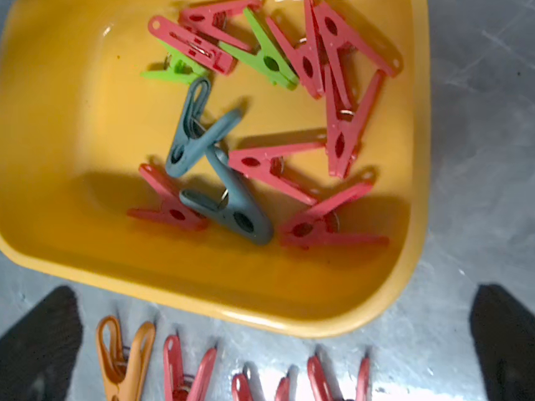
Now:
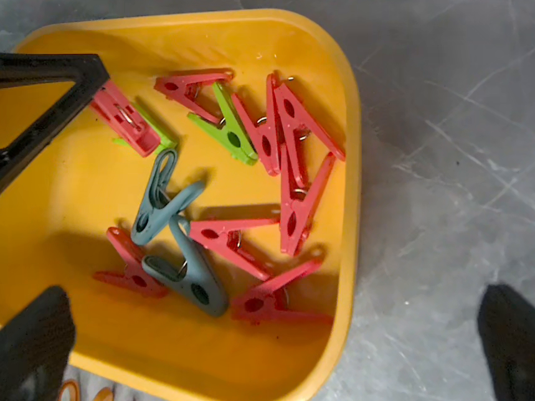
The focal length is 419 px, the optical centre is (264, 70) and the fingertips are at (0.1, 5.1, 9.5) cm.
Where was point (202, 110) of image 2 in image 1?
[232, 38]
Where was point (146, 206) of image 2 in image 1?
[181, 137]
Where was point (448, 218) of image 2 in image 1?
[509, 132]
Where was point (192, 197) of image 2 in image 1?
[229, 127]
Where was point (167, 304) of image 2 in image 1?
[209, 236]
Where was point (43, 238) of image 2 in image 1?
[70, 179]
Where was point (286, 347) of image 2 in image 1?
[339, 270]
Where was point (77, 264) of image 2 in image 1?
[109, 204]
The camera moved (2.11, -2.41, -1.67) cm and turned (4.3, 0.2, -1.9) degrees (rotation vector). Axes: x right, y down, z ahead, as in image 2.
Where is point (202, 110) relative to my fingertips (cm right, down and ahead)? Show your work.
Same point in image 1: (232, 38)
Lens distortion: small, but non-square pixels can throw off triangulation
Depth by eye ≈ 26.9 cm
Right of the camera ≈ -4.0 cm
Down from the camera ≈ 2.4 cm
From the fingertips = (right, down, depth) − fingertips = (-4.0, 2.4, 26.9) − (0.1, 5.1, 9.5) = (-4.1, -2.7, 17.4) cm
Is that point where the fingertips would close? no
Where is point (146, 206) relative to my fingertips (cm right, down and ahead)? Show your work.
Same point in image 1: (181, 137)
Lens distortion: small, but non-square pixels can throw off triangulation
Depth by eye ≈ 26.1 cm
Right of the camera ≈ -7.4 cm
Down from the camera ≈ 7.9 cm
From the fingertips = (right, down, depth) − fingertips = (-7.4, 7.9, 26.1) − (0.1, 5.1, 9.5) = (-7.5, 2.8, 16.6) cm
Is that point where the fingertips would close? no
